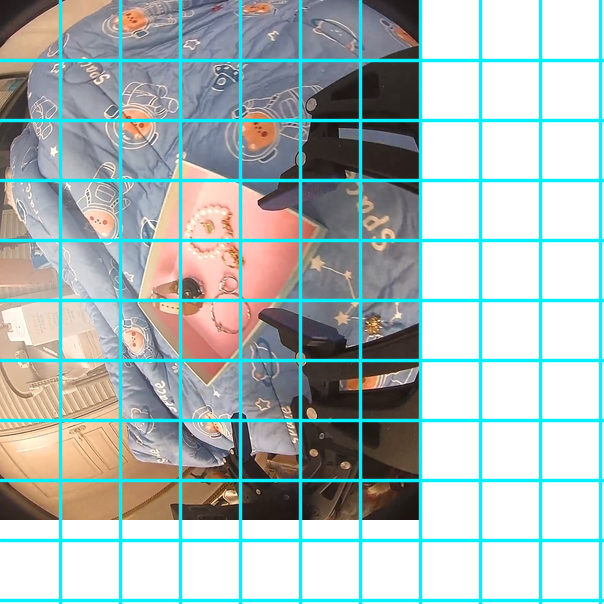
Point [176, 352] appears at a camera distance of 22.0 cm.
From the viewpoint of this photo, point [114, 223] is 25.3 cm away.
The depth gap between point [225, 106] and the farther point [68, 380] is 63.2 cm.
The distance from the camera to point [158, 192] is 26.5 cm.
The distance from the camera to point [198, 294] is 23.8 cm.
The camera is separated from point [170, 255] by 25.7 cm.
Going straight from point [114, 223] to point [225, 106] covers 21.3 cm.
